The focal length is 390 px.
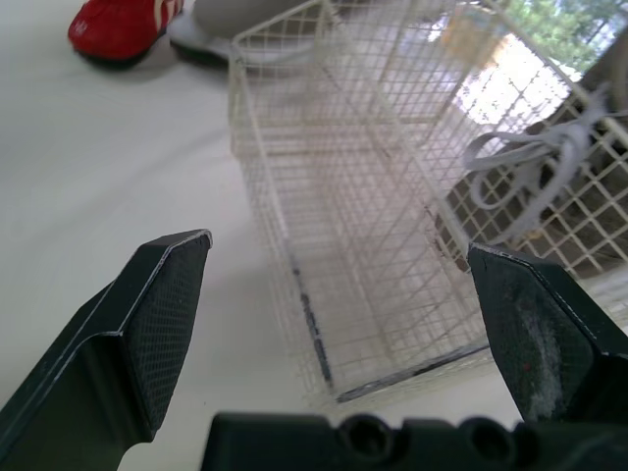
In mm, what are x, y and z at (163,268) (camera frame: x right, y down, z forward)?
(-28, 6, 72)

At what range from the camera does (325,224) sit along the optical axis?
0.955ft

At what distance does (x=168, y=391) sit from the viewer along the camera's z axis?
72mm

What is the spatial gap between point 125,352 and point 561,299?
0.240 ft

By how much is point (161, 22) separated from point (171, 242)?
39.8cm

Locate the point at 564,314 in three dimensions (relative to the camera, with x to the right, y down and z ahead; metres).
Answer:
(0.043, 0.013, 0.064)

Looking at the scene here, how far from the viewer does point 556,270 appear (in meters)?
0.07

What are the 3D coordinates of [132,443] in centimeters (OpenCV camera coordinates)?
(-3.2, 3.6, 6.7)

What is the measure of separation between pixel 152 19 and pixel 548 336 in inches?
17.40

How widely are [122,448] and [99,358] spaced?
1.8cm

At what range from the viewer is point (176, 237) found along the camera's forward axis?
0.286 feet

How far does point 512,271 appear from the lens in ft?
0.26

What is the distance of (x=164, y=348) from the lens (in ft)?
0.24

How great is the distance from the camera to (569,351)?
6.3 centimetres

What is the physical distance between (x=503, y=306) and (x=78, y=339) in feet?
0.27

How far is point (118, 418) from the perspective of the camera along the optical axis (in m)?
0.06

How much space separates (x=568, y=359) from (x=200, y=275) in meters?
0.08

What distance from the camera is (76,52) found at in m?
0.39
